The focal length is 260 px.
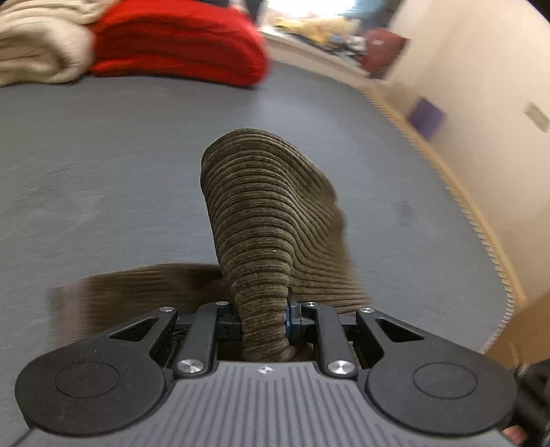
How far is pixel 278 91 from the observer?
85.1 centimetres

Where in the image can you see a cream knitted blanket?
(37, 51)

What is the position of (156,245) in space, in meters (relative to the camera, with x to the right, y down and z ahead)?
(-0.157, 0.023, 0.332)

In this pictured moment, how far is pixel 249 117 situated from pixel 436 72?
1.583 meters

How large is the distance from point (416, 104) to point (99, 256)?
1708 millimetres

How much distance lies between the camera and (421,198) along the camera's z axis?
0.735 meters

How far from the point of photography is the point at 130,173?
1.277ft

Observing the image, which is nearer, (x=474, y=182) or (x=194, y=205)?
(x=194, y=205)

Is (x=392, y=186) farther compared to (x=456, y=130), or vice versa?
(x=456, y=130)

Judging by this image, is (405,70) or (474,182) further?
(405,70)

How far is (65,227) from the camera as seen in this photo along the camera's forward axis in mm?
287

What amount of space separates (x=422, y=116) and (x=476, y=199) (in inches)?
23.16

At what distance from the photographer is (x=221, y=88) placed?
0.715 m

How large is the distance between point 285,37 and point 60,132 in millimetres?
1230

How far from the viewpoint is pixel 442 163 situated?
0.994 metres

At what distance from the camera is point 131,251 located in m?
0.311

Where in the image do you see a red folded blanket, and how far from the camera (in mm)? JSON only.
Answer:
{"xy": [178, 44], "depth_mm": 569}

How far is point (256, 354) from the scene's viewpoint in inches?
3.95

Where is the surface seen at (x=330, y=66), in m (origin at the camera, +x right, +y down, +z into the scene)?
(0.371, -0.979, 1.290)

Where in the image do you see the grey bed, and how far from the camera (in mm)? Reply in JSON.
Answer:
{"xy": [103, 154], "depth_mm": 392}
